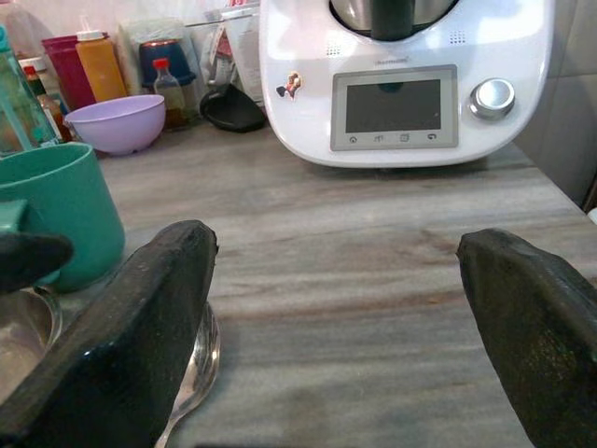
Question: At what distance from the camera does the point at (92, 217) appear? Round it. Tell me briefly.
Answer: Measured from the camera, the point at (92, 217) is 0.27 m away.

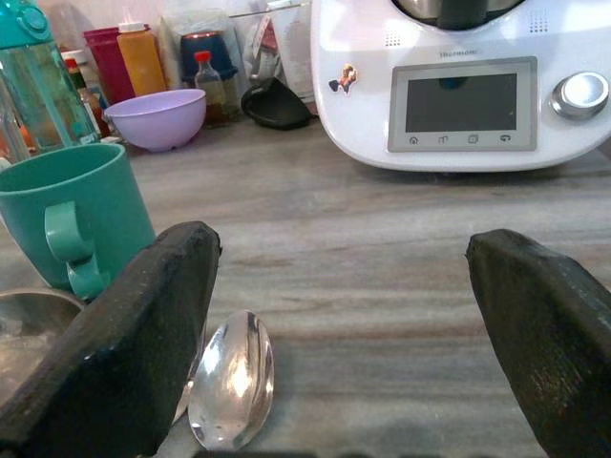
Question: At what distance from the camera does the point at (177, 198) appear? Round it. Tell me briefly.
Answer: Measured from the camera, the point at (177, 198) is 0.40 m away.

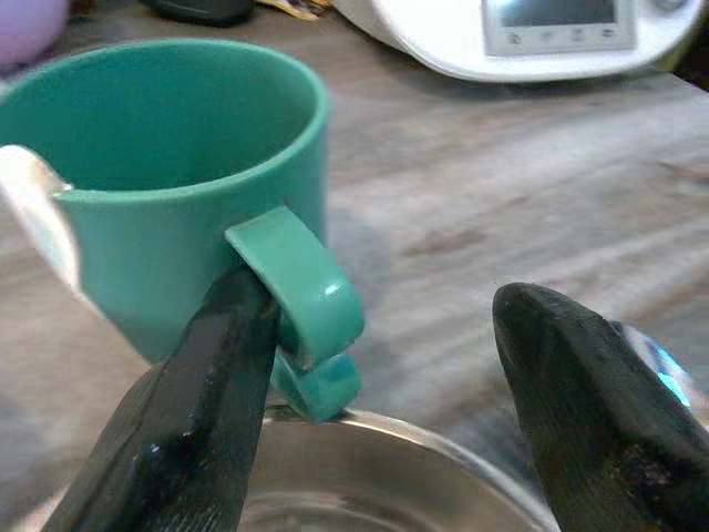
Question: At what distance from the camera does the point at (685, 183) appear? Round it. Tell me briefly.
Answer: Measured from the camera, the point at (685, 183) is 0.27 m away.

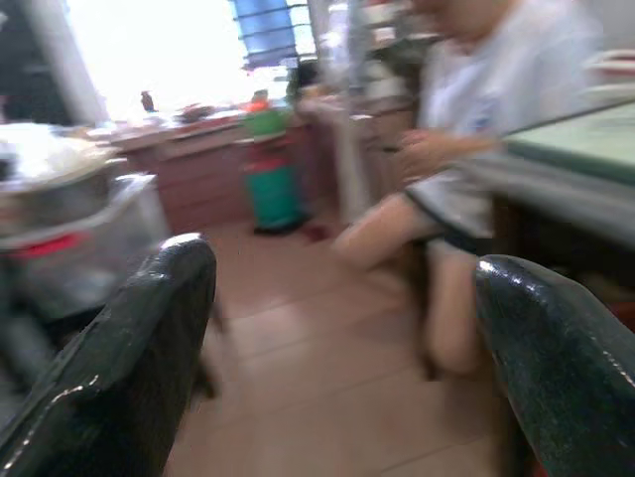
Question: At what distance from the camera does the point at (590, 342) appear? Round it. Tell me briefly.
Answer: Measured from the camera, the point at (590, 342) is 0.06 m away.

